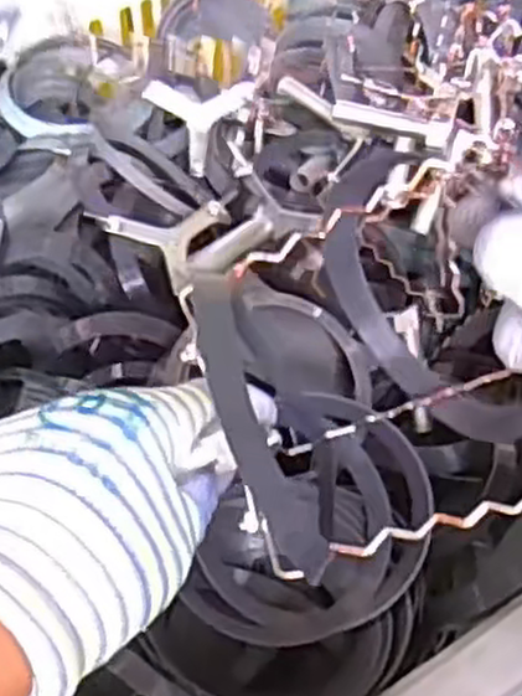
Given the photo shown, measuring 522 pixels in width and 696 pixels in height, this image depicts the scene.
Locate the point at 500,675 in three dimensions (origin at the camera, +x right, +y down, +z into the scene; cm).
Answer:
(9.9, 13.6, 39.2)

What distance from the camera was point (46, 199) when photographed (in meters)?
0.607

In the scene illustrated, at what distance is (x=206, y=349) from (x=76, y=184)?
13.67 inches

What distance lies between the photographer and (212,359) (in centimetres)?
29.3

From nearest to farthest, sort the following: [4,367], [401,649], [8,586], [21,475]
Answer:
[8,586]
[21,475]
[401,649]
[4,367]

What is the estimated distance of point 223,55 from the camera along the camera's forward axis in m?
0.792

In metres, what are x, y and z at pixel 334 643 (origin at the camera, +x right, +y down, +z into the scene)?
(0.035, 0.140, 0.448)

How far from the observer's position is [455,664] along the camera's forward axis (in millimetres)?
394

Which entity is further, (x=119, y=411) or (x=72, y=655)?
(x=119, y=411)

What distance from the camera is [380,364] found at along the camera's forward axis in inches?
20.26

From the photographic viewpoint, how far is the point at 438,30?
728 millimetres

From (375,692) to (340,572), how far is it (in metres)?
0.069

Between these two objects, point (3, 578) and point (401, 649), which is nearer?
point (3, 578)

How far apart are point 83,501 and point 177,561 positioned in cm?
4.3

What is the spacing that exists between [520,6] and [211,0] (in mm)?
242

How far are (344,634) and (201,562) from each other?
2.99 inches

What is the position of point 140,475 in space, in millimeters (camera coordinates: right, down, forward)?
(-40, 42, 312)

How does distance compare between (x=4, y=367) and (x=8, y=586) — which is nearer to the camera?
(x=8, y=586)

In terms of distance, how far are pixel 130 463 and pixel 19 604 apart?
0.186 ft

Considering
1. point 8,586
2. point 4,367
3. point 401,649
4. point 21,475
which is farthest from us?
point 4,367

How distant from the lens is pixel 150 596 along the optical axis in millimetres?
311

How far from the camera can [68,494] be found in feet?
0.989

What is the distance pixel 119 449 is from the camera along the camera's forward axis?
12.20 inches
